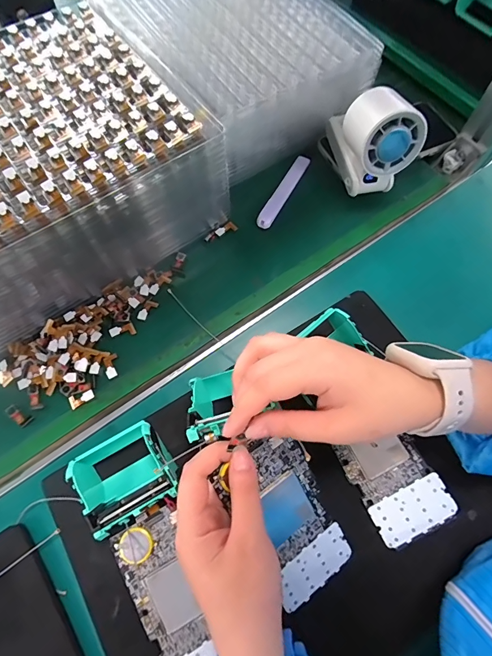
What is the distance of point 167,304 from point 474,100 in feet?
1.494

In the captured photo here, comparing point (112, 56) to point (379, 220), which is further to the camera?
point (379, 220)

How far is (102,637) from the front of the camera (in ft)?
0.863

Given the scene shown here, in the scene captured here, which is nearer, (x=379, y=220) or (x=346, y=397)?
(x=346, y=397)

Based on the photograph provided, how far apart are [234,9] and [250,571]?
558mm

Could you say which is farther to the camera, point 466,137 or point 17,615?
point 466,137

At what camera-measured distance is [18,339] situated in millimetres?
329

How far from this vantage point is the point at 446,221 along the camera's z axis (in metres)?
0.512

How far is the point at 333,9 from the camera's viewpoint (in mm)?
424

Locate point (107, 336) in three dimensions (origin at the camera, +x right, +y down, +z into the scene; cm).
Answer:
(-13.0, 0.8, 33.8)

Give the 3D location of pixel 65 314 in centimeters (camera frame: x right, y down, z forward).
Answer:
(-16.7, -1.2, 33.1)

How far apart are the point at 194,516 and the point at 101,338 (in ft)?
0.630

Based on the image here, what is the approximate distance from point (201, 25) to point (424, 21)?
1.095ft

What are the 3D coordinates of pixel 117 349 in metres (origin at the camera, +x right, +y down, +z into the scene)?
(-0.120, 0.020, 0.335)

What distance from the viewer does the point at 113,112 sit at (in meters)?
0.294

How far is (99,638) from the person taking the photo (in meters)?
0.263

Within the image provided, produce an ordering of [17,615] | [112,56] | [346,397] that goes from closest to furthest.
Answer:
[346,397] → [17,615] → [112,56]

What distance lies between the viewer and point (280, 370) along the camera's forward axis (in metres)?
0.209

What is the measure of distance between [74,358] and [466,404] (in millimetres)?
310

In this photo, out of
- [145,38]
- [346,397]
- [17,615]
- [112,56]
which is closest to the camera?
[346,397]

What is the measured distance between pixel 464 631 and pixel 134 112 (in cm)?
43.2

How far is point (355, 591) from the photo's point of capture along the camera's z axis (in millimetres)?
310

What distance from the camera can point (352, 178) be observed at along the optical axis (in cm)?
38.1
